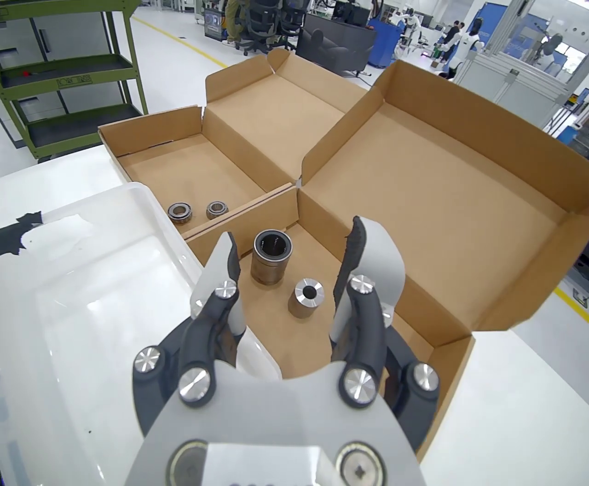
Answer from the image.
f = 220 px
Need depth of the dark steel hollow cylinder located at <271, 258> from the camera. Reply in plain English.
The depth is 26.8 centimetres.

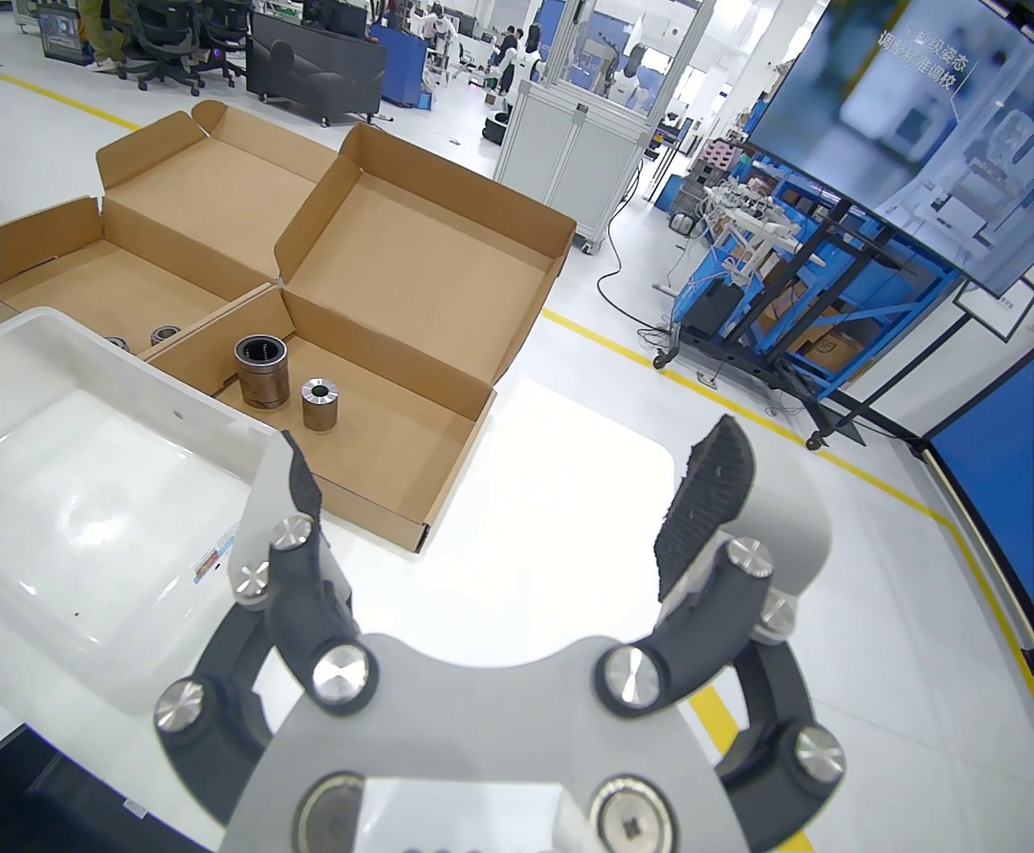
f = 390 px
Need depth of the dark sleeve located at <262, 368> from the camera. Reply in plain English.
The depth is 40.0 centimetres.

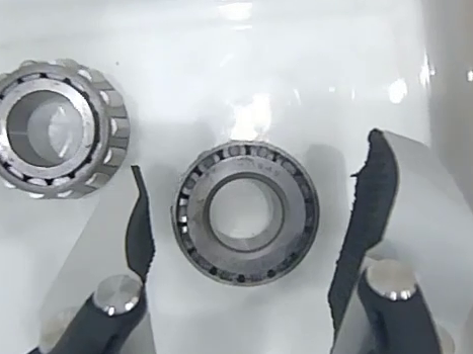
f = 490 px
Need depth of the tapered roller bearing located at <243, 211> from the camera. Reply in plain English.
The depth is 13.5 centimetres.

